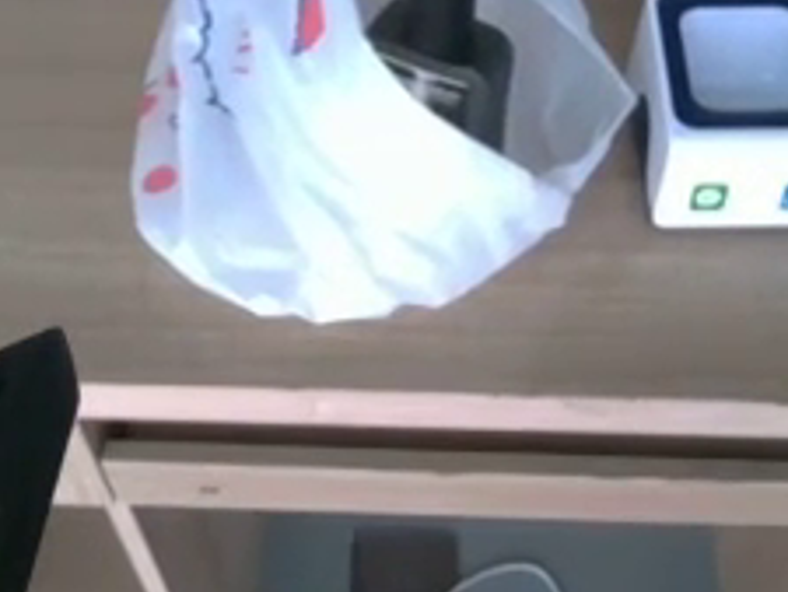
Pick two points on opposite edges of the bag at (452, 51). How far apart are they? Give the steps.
Actual size: about 21.3 cm
Edges: (166, 15), (618, 72)
Size in the image = sqrt((618 - 166)^2 + (72 - 15)^2) = 456 px
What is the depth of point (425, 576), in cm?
121.8
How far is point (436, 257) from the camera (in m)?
0.50
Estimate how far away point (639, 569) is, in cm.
123.6
